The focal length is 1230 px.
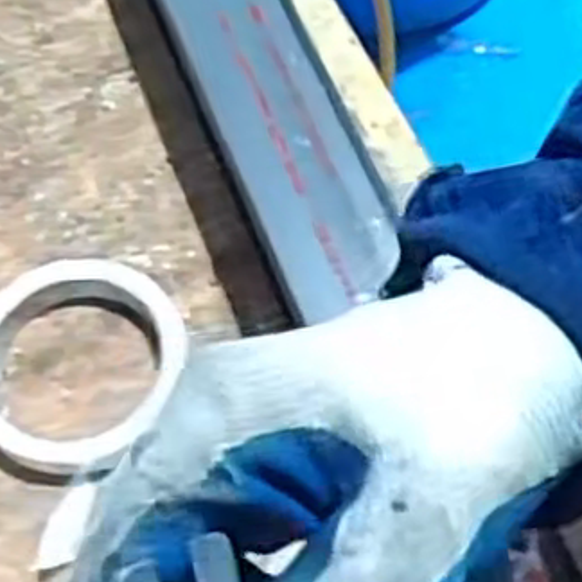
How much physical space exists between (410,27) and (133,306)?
41.60 inches

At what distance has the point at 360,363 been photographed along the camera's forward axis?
25.3 centimetres

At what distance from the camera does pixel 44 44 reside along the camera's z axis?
0.64m

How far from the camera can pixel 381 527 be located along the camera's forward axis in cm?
23.0

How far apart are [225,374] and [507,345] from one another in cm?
6.1

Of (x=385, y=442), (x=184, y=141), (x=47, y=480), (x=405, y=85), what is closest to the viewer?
(x=385, y=442)

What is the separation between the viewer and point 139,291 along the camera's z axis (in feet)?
1.86

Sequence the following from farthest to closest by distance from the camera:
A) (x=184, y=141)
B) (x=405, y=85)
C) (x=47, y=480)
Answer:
(x=405, y=85) > (x=184, y=141) > (x=47, y=480)

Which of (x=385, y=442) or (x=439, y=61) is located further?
(x=439, y=61)

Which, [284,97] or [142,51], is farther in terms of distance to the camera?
[142,51]

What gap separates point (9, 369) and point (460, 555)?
363 mm

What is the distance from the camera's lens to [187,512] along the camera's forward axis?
0.753 ft

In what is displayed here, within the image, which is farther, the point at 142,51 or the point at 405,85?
the point at 405,85

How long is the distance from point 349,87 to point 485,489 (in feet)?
1.33

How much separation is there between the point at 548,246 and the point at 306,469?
75 millimetres

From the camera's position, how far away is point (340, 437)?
24.0 cm

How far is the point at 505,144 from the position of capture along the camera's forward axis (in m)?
1.59

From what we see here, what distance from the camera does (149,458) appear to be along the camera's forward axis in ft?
0.77

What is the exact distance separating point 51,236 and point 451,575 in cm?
39.3

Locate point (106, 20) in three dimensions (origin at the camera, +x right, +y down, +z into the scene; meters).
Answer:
(-0.097, -0.142, 0.645)

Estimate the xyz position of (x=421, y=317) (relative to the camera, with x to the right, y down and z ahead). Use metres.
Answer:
(0.028, 0.006, 0.267)

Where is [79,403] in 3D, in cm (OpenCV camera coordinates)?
(-9.3, 4.9, 55.2)

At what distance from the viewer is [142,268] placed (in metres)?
0.57
